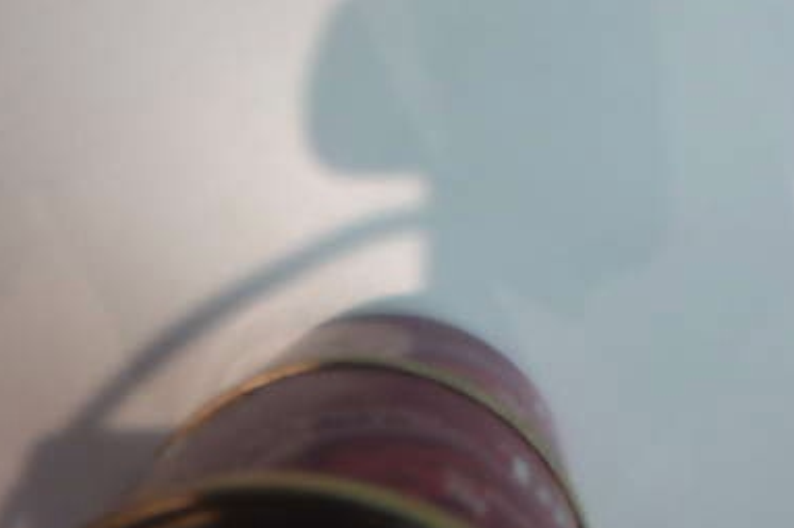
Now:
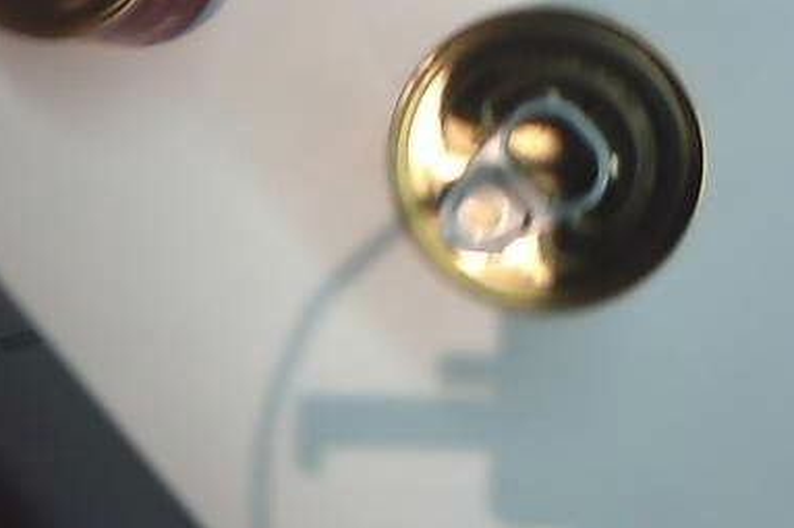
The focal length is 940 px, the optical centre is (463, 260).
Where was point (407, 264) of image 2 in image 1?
out of view
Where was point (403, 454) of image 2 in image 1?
out of view
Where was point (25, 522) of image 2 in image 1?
out of view
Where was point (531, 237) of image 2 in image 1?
out of view
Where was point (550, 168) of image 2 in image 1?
out of view
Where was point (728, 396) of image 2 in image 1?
out of view
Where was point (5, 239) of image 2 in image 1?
out of view
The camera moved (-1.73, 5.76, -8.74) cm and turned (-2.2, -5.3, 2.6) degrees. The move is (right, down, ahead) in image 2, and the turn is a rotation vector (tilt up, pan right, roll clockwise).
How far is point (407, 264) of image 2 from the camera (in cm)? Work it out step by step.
In image 1: out of view, so can't triangulate
Estimated depth ≈ 24.2 cm
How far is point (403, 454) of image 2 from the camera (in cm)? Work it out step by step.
In image 1: out of view, so can't triangulate
Estimated depth ≈ 25.1 cm
